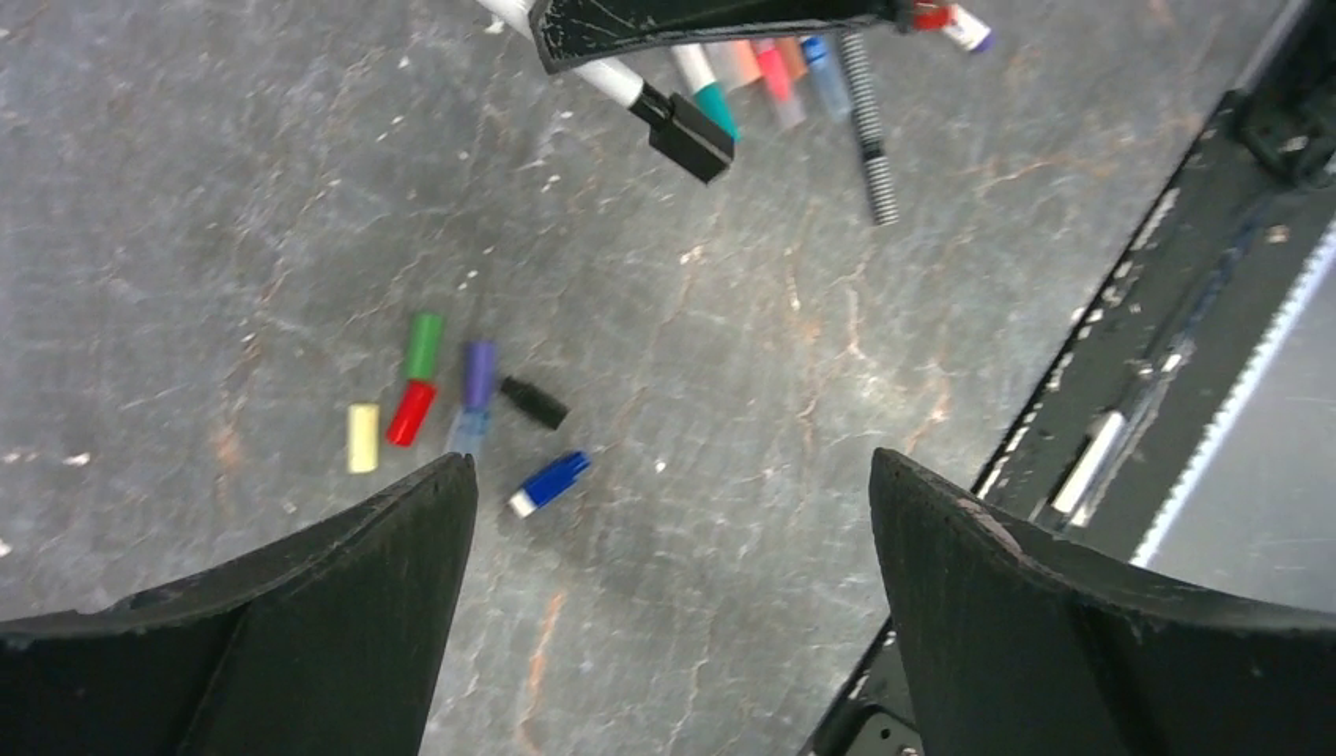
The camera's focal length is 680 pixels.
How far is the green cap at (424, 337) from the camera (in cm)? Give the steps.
True span ~ 3.2 cm
Endpoints: (416, 380), (430, 312)
Span in pixels = sqrt((430 - 416)**2 + (380 - 312)**2) = 69 px
Distance = focal length * true span / span in pixels = 680 * 3.2 / 69 = 31.5 cm
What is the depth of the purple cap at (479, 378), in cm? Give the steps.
True span ~ 3.1 cm
Endpoints: (478, 407), (481, 341)
Span in pixels = sqrt((481 - 478)**2 + (407 - 341)**2) = 66 px
Distance = focal length * true span / span in pixels = 680 * 3.1 / 66 = 31.9 cm
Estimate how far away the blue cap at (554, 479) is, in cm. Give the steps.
True span ~ 4.2 cm
Endpoints: (514, 508), (588, 456)
Span in pixels = sqrt((588 - 514)**2 + (508 - 456)**2) = 90 px
Distance = focal length * true span / span in pixels = 680 * 4.2 / 90 = 31.7 cm
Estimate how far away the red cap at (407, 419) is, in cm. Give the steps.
True span ~ 3.1 cm
Endpoints: (396, 445), (424, 383)
Span in pixels = sqrt((424 - 396)**2 + (445 - 383)**2) = 68 px
Distance = focal length * true span / span in pixels = 680 * 3.1 / 68 = 31.0 cm
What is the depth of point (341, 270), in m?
0.311
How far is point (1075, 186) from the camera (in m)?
0.396
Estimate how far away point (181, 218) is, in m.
0.295
